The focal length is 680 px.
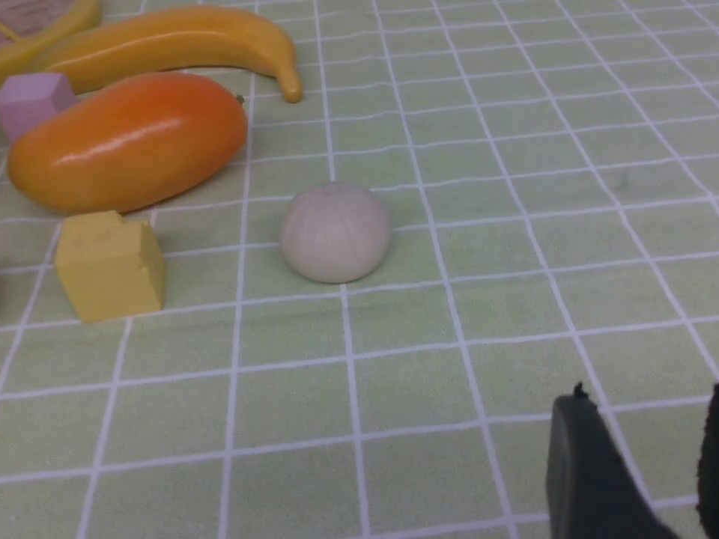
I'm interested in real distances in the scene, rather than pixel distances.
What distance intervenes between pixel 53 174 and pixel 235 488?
7.61 inches

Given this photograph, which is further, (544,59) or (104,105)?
(544,59)

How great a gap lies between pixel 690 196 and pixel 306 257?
204 millimetres

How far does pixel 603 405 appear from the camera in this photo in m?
0.26

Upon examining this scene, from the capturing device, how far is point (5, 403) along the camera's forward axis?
284 millimetres

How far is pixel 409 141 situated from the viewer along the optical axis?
0.41 m

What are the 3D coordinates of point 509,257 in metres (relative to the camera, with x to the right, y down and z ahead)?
(0.073, -0.006, 0.327)

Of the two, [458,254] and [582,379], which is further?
[458,254]

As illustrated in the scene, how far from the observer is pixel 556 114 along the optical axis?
422 mm

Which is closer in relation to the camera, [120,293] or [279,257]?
[120,293]

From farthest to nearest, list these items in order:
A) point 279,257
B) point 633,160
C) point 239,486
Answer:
point 633,160
point 279,257
point 239,486

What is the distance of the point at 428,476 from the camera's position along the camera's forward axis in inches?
9.62

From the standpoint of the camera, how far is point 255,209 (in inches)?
14.55

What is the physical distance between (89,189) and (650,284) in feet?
0.91

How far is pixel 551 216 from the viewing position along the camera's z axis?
34.9 cm

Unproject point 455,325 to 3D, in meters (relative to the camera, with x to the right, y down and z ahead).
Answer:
(0.042, 0.025, 0.298)

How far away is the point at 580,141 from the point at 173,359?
0.26 meters

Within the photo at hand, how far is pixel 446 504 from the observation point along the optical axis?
236 mm

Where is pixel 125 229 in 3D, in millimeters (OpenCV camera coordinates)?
(-103, -18, 306)

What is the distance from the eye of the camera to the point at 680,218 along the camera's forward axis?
1.114 ft

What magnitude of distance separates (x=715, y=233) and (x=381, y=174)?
0.17 m

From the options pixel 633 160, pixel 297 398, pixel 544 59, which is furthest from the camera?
pixel 544 59

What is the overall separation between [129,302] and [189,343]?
3.5 centimetres
